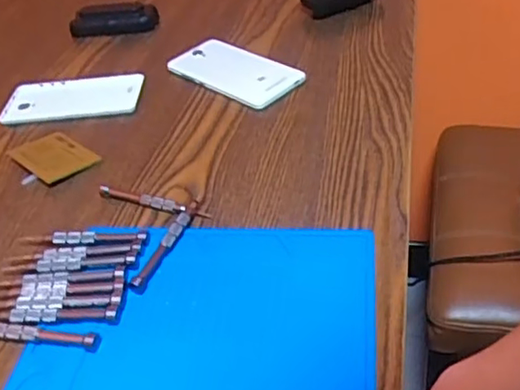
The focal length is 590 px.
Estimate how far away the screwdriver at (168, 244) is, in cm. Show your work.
Opposite edges: (197, 201), (133, 288)
Actual size across the view ~ 8.3 cm
Apparent size = sqrt((197 - 133)**2 + (288 - 201)**2) = 108 px
Distance from the camera = focal length * actual size / apparent size = 590 * 8.3 / 108 = 45.3 cm
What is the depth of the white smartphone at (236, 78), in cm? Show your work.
Opposite edges: (167, 63), (305, 79)
Actual size across the view ~ 15.2 cm
Apparent size = sqrt((305 - 167)**2 + (79 - 63)**2) = 139 px
Distance from the camera = focal length * actual size / apparent size = 590 * 15.2 / 139 = 64.5 cm
